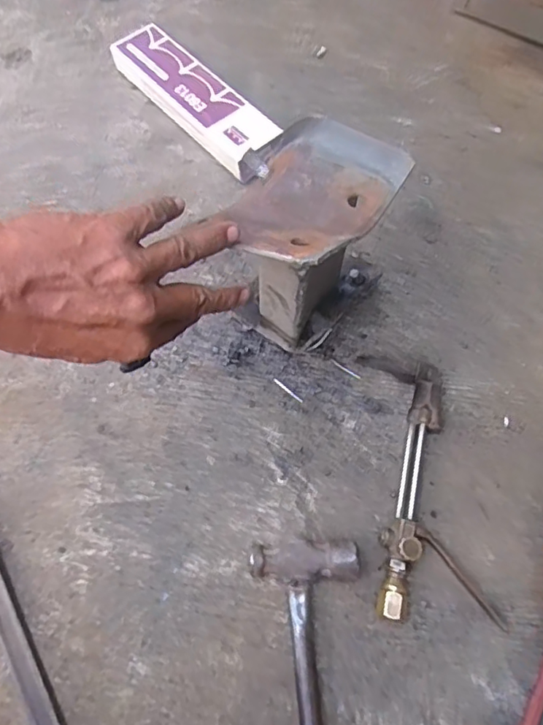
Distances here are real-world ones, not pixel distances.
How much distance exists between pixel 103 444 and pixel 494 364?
0.46 metres

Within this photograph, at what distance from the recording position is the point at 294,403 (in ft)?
2.03

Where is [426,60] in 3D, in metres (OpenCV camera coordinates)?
(0.235, -0.458, 0.823)

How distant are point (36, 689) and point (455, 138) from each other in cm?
82.0

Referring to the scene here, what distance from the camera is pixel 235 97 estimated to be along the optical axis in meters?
0.76

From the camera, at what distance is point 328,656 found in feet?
1.70

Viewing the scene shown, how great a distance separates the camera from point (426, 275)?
27.09 inches

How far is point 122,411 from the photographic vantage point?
61.8 cm

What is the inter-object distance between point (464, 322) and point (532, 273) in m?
0.11

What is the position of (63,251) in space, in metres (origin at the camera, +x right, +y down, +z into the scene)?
(-0.104, -0.055, 0.272)

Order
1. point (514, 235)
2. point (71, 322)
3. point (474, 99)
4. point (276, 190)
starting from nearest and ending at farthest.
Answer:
1. point (71, 322)
2. point (276, 190)
3. point (514, 235)
4. point (474, 99)

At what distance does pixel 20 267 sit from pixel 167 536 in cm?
37.6

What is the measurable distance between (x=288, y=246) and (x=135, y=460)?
33.8 cm

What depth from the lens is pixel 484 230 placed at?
0.71 meters

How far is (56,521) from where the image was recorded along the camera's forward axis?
1.872ft

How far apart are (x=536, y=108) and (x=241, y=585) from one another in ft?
2.51

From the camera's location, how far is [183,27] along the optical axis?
86.7 cm

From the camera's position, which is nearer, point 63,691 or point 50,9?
point 63,691

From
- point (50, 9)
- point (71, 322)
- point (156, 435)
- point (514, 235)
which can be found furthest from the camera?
point (50, 9)

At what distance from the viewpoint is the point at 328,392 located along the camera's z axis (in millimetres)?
624

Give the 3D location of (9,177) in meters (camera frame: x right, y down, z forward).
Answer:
(-0.387, -0.273, 0.799)
